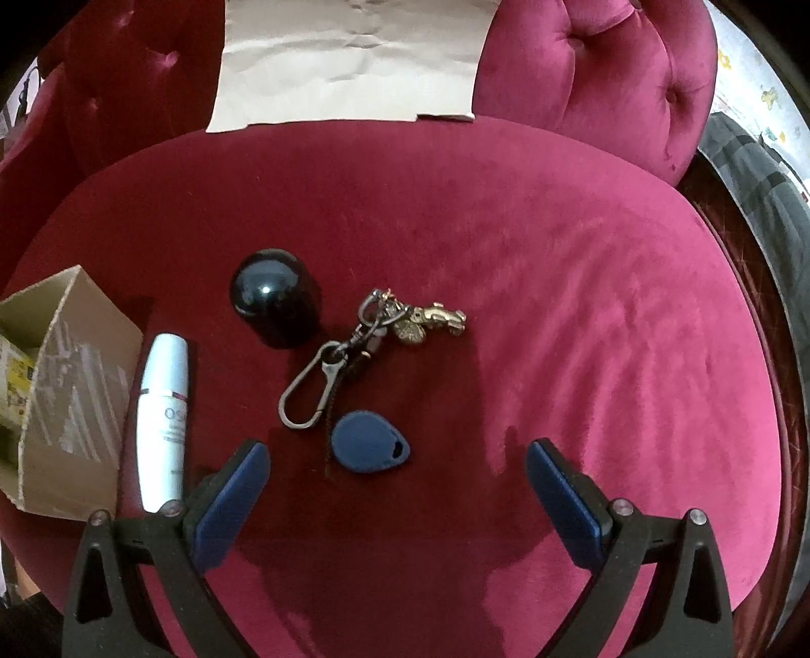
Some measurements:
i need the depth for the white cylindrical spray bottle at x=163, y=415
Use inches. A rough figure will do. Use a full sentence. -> The estimated depth of the white cylindrical spray bottle at x=163, y=415 from the camera is 4 inches.
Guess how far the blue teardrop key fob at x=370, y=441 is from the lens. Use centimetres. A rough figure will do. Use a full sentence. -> The blue teardrop key fob at x=370, y=441 appears at a camera distance of 13 centimetres.
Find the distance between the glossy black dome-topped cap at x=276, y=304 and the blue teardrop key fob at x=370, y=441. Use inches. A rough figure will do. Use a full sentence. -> Measured point to point, the glossy black dome-topped cap at x=276, y=304 and the blue teardrop key fob at x=370, y=441 are 3 inches apart.
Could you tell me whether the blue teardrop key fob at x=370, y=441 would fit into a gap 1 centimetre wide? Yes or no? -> No.
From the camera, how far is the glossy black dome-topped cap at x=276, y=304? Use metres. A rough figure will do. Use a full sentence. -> The glossy black dome-topped cap at x=276, y=304 sits 0.12 metres from the camera.
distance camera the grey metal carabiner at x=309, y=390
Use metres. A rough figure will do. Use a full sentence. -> From where the picture was taken, the grey metal carabiner at x=309, y=390 is about 0.14 metres away.
